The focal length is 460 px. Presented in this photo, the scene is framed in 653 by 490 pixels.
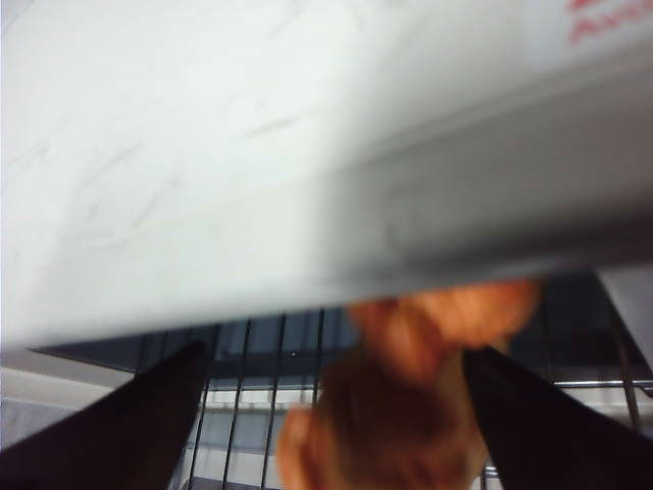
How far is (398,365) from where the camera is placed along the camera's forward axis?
10.8 centimetres

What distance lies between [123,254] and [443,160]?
0.146 ft

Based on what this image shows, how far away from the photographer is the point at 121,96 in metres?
0.080

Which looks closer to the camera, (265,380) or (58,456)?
(58,456)

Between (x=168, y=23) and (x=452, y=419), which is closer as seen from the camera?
(x=168, y=23)

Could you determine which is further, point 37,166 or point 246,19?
point 37,166

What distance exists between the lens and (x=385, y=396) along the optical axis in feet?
0.358

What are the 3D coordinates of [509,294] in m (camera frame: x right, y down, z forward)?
(0.042, 0.012, 0.110)

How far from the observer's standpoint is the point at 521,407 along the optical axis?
0.296 ft

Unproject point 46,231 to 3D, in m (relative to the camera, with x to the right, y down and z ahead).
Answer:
(-0.049, -0.002, 0.079)

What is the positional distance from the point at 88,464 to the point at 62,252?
0.112ft

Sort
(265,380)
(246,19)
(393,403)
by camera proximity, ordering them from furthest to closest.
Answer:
(265,380) > (393,403) > (246,19)

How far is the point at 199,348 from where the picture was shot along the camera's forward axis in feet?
0.383

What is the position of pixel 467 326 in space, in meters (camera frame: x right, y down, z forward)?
(0.031, 0.019, 0.107)

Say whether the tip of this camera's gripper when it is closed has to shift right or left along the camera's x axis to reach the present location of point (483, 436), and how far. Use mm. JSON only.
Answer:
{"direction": "right", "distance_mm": 35}

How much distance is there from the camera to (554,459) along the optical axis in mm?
81

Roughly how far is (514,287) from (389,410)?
0.042 metres

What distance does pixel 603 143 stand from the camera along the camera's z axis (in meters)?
0.032

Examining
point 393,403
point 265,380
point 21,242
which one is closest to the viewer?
point 21,242

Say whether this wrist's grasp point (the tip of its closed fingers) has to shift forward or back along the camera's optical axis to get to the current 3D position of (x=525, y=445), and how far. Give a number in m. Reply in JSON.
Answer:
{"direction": "back", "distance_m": 0.033}

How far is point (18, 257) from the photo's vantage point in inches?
3.32

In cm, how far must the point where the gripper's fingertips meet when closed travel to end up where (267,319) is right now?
16.9

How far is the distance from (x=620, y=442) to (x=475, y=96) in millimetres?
66

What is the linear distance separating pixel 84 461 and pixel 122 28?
0.269ft

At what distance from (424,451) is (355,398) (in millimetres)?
20

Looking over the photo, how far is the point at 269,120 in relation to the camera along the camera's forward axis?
0.051 meters

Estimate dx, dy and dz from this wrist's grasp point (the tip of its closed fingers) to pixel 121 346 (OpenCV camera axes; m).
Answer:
(-0.125, 0.031, 0.147)
